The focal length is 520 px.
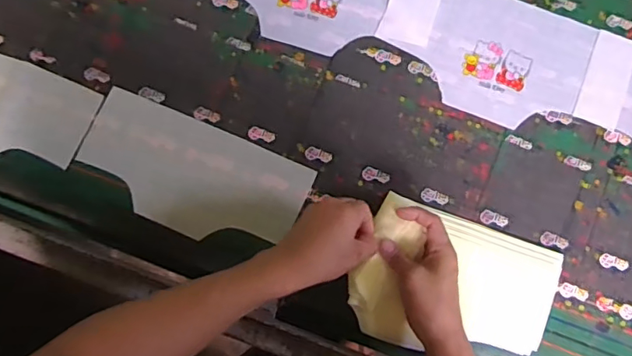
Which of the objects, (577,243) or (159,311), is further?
(577,243)

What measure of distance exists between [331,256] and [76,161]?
0.37m

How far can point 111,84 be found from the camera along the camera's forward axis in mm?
686

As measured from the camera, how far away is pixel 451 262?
53.4 cm

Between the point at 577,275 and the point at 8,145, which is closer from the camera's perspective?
the point at 577,275

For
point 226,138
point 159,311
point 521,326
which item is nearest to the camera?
point 159,311

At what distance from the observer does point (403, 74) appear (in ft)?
2.16

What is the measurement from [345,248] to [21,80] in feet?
1.59

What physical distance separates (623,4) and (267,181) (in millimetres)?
522

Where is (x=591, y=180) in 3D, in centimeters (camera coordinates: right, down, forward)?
(34.0, 0.3, 61.7)

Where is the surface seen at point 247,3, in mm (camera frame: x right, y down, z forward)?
(-89, -231, 695)

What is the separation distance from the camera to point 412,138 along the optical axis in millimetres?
643

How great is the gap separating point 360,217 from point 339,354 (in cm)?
16.9

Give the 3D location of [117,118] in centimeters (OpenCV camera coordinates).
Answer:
(-25.2, -7.6, 67.7)

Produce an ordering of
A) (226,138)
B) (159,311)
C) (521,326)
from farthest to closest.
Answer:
(226,138)
(521,326)
(159,311)

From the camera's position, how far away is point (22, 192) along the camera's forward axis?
0.67 metres

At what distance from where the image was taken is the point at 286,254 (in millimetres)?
509

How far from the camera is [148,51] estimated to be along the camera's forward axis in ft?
2.27

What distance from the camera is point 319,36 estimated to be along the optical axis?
678 millimetres

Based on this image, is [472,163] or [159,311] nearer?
[159,311]

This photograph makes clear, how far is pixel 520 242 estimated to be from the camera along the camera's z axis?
60.9 centimetres

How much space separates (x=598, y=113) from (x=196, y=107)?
20.09 inches

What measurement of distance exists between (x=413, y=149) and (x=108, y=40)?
42.5cm
